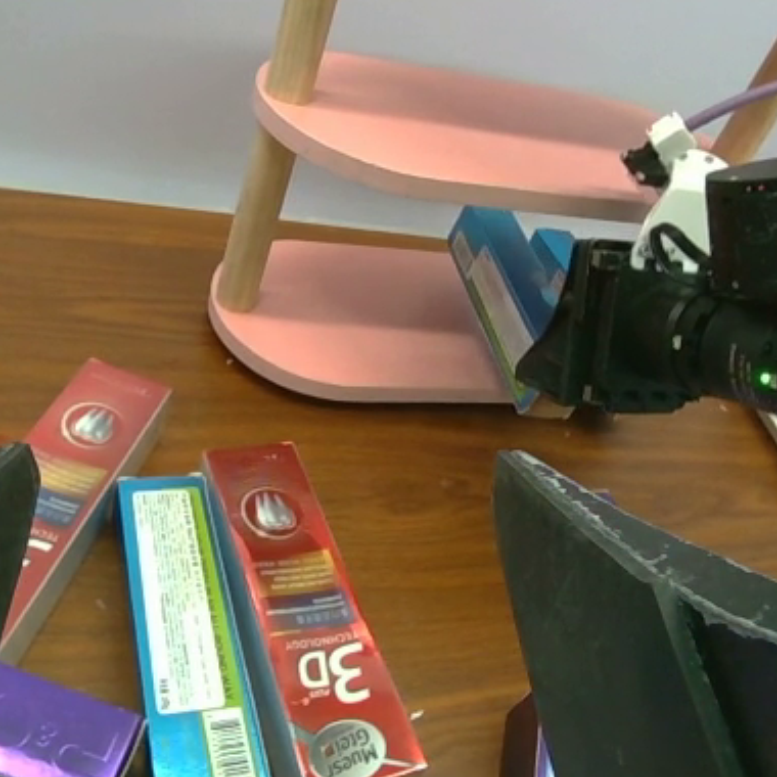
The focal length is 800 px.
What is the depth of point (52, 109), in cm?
68.4
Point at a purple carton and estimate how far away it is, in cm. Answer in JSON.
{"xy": [54, 749], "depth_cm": 30.7}
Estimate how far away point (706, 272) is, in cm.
44.7
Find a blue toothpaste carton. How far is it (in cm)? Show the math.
Position in the image: (203, 728)
Opposite edges: (140, 656), (240, 643)
Span in the image = √((240 - 140)² + (656 - 643)²) = 101 px
Physical span ≈ 4.6 cm
Depth = focal length · physical span / span in the image = 800 · 4.6 / 101 = 36.4 cm
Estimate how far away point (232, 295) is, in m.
0.579
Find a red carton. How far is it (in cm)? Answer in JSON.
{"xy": [336, 722], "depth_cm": 35.4}
